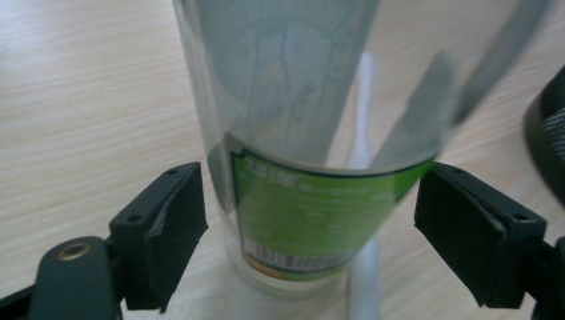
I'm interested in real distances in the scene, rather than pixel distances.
distance pixel column 436, row 192 to pixel column 123, row 178 ... 14.8cm
line length pixel column 481, row 100 to pixel column 192, row 115 ... 21.4cm
d(pixel column 93, row 116, pixel column 41, row 224) ... 7.2cm
camera range gap pixel column 93, row 116 over pixel column 436, row 192 ... 9.2cm
pixel column 123, row 178 depth ... 15.4cm
sensor-to-pixel column 41, row 224 distance ... 13.5cm
lens-to-pixel column 481, row 100 distance ... 21.9cm
distance from camera to pixel column 341, row 276 ... 13.1cm
